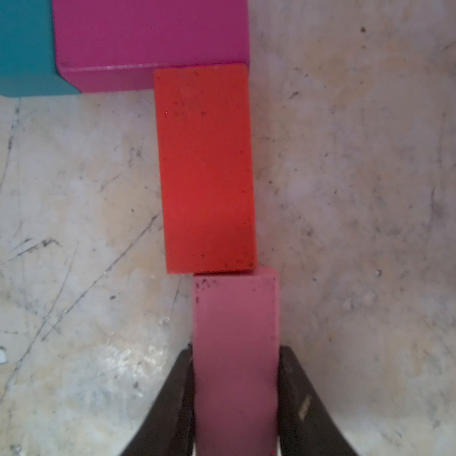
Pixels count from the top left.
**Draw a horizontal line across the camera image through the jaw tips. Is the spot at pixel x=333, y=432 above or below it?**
The spot at pixel x=333, y=432 appears below the jaw tips in the camera image.

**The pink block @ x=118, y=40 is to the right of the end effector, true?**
no

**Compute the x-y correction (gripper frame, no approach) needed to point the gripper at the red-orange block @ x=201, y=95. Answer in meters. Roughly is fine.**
Go 0.01 meters left and 0.09 meters up.

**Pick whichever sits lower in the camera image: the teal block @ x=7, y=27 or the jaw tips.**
In the camera image, the jaw tips appear lower than the teal block @ x=7, y=27.

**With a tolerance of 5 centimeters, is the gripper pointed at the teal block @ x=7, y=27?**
no

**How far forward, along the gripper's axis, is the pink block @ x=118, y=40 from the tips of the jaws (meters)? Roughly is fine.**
0.03 meters along the approach axis.

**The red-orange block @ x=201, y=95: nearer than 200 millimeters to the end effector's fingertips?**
yes

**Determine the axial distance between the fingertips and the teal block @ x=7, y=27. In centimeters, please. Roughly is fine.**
Still 3 centimeters.

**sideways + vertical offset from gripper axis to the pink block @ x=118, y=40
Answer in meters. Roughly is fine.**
You'd move 0.04 meters left and 0.10 meters up.

